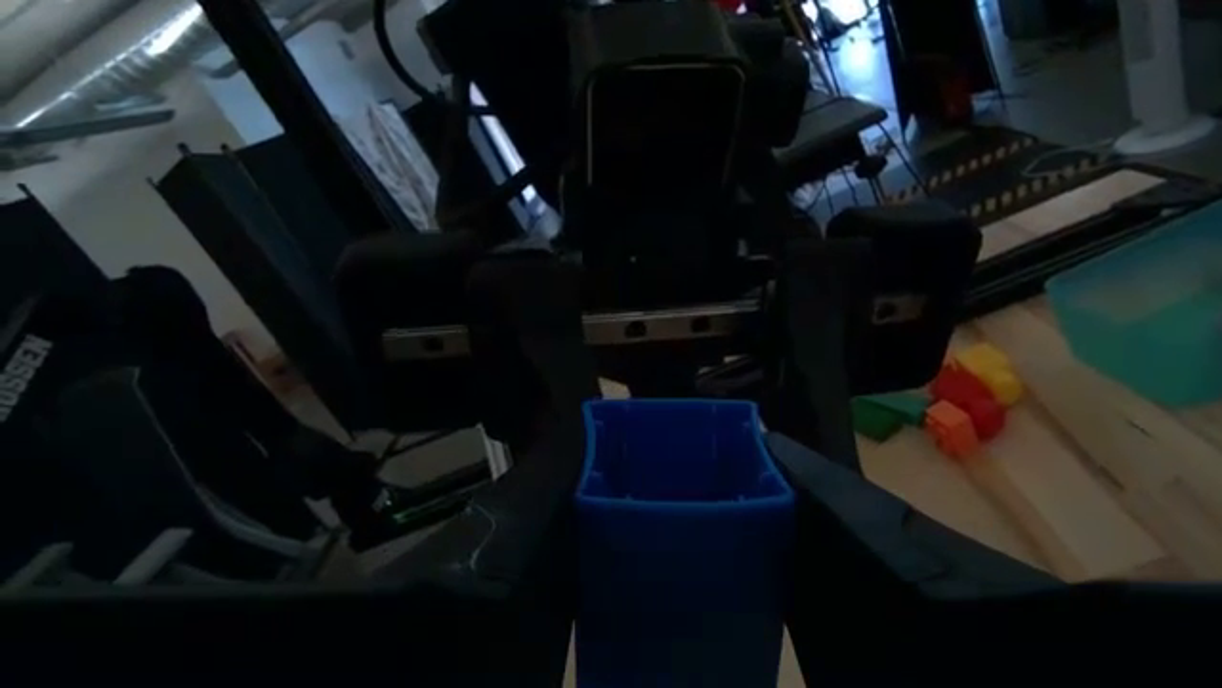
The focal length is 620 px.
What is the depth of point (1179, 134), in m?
2.291
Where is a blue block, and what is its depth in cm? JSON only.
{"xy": [684, 601], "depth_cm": 8.5}
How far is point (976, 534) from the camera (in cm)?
42.1
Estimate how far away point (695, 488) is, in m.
0.108
